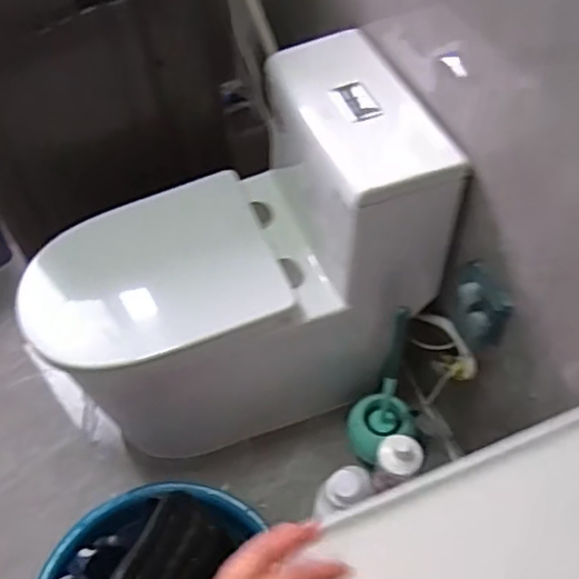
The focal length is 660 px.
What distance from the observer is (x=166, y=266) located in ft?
4.63

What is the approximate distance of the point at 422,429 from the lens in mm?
1409

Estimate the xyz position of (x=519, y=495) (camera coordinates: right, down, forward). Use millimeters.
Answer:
(174, 156, 504)

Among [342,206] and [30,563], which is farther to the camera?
[30,563]

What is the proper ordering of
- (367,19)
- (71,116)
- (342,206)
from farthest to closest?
(71,116)
(367,19)
(342,206)

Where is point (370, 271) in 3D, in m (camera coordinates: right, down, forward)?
(0.138, -0.030, 1.131)

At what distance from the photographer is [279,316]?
1145mm

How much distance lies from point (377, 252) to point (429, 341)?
9.96 inches

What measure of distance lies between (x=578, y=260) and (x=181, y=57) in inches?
31.40

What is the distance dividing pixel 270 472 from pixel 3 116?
888mm

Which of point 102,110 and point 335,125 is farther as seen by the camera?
point 102,110

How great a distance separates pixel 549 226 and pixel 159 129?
77.7cm

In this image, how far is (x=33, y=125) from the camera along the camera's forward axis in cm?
126.0

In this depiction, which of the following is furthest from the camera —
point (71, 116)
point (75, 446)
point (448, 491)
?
point (75, 446)

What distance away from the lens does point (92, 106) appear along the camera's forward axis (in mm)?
1266

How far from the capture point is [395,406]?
4.324 ft

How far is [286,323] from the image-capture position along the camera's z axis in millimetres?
1157

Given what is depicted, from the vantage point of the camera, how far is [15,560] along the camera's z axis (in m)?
1.28

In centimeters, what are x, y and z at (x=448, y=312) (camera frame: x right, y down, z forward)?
(27.2, 4.0, 114.5)

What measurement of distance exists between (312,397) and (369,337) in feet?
0.59

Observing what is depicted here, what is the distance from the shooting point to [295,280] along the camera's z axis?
1174 mm

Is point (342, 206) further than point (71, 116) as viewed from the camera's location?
No

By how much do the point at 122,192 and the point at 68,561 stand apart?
0.72 metres
